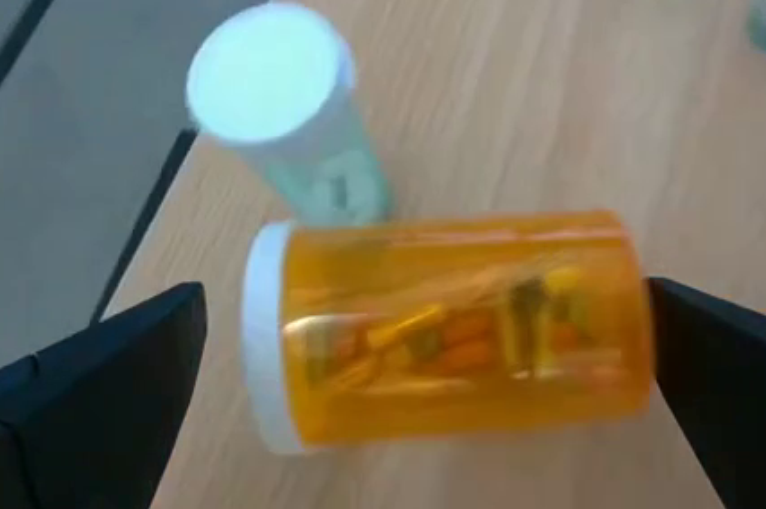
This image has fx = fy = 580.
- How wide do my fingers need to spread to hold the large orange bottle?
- approximately 3.8 centimeters
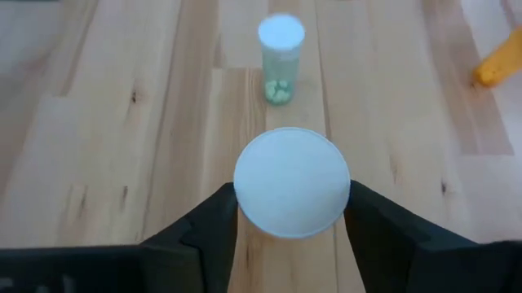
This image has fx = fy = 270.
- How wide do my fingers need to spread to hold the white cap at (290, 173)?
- approximately 4.3 centimeters
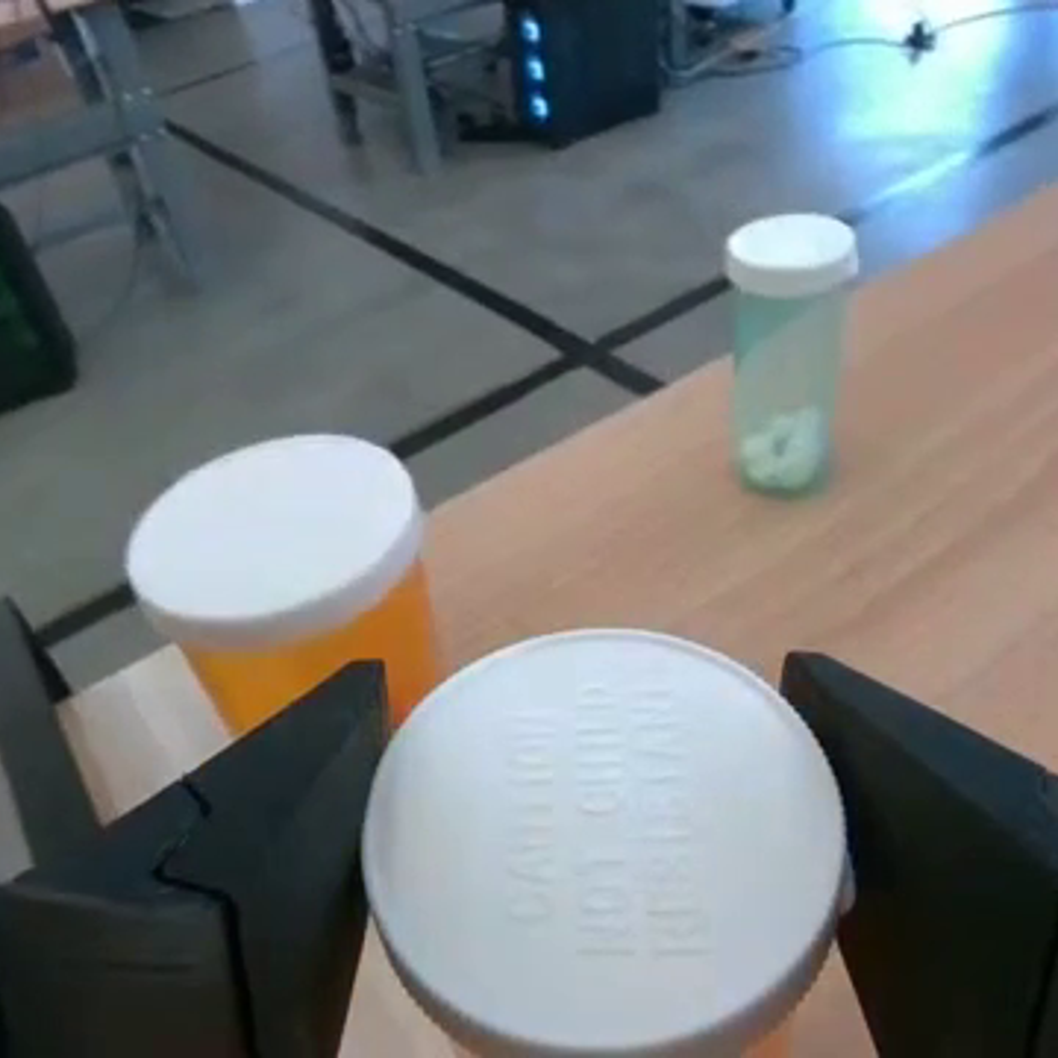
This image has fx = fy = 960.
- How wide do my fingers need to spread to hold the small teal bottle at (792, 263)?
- approximately 2.4 centimeters
